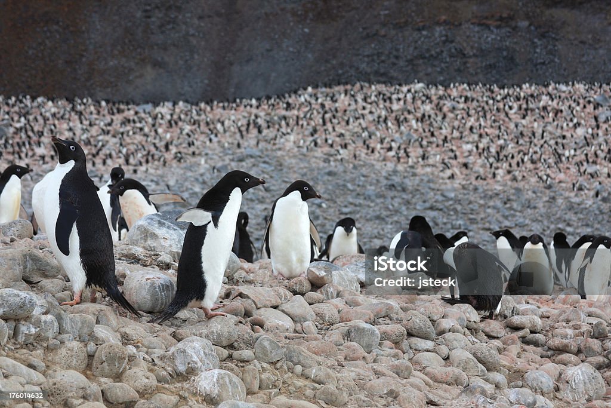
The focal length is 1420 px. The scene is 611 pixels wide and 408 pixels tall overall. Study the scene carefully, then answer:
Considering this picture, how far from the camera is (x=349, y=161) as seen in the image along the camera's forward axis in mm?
34094

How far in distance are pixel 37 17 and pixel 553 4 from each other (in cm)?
2156

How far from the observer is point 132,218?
740 inches

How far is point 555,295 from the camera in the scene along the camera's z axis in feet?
51.6

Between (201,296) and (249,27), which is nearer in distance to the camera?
(201,296)

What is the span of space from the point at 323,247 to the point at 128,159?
11111 millimetres

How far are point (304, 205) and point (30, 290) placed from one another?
3.64m

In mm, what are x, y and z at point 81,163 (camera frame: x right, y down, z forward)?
(-1377, -249, 8734)

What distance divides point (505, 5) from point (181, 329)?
5332 cm

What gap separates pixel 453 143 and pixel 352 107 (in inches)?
205

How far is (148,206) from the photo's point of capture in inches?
737

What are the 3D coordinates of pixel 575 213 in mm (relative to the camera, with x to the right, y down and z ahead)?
(5796, 205, 30516)

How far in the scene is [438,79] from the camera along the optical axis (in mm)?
56687

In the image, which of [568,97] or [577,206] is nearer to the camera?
[577,206]

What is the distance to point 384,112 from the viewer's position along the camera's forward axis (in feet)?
132

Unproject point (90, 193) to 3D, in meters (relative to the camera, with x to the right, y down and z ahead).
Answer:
(-1.29, -0.06, 8.52)

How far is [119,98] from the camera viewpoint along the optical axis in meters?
57.5

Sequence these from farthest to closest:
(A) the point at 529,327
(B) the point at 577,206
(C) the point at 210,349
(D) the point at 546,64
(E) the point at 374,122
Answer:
(D) the point at 546,64
(E) the point at 374,122
(B) the point at 577,206
(A) the point at 529,327
(C) the point at 210,349

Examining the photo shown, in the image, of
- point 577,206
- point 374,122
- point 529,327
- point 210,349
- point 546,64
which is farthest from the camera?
point 546,64

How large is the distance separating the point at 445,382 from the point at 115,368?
271 centimetres

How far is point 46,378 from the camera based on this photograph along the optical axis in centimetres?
658

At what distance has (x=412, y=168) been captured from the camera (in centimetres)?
3387

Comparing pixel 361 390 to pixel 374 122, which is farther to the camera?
pixel 374 122
